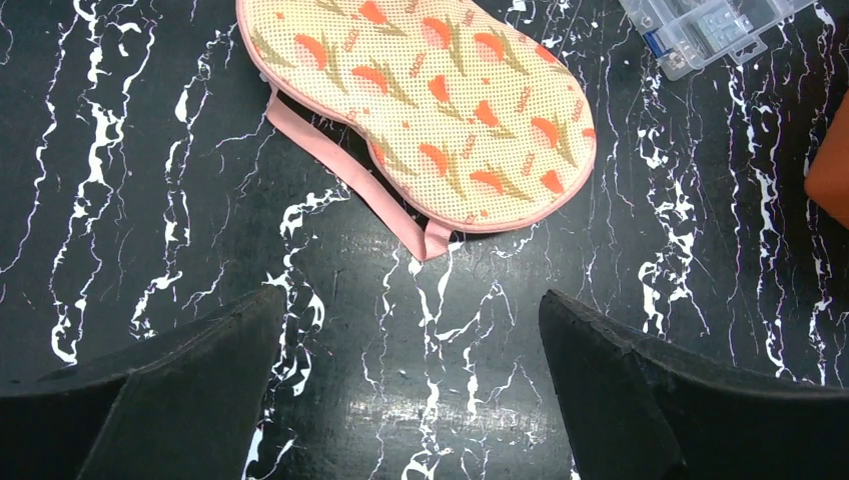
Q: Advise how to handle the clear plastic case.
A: Grip it gently by its sides and keep it level so that anything inside doesn't spill.
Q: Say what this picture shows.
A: Two dark gripper fingers reach over a black surface with white marbling, where a flat item with an orange floral print and a pink strap lies near a clear plastic case and part of an orange object.
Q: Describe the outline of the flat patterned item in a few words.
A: Curved, with rounded ends
Q: What advance is still needed to bring the fingertips level with the flat tulip-print pouch at (431, 100)?
A: around 221 millimeters
